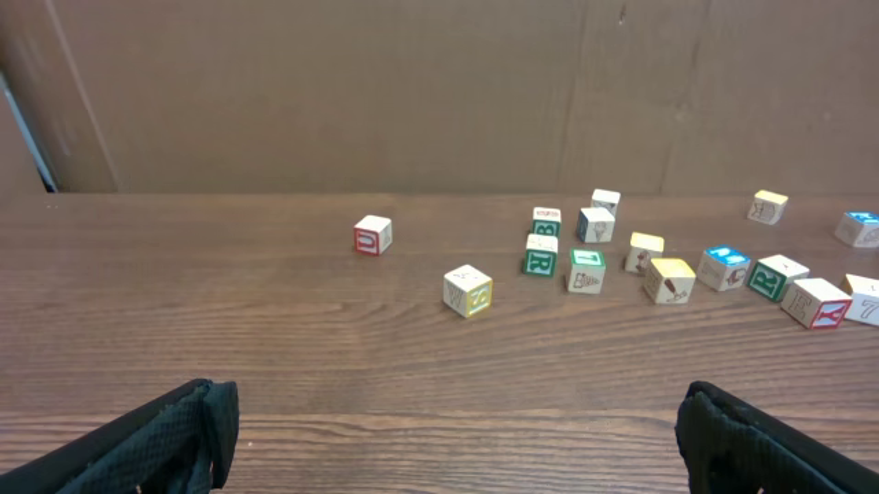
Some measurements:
[INFO] the Y-printed cube at (469,287) left-right relation to gripper: right
[INFO] measured depth of the Y-printed cube at (469,287): 37.6 centimeters
[INFO] the green-faced cube at (776,272) horizontal side vs hand: right
[INFO] remaining stroke from the jaw tips to the green-faced cube at (776,272): 28.1 centimeters
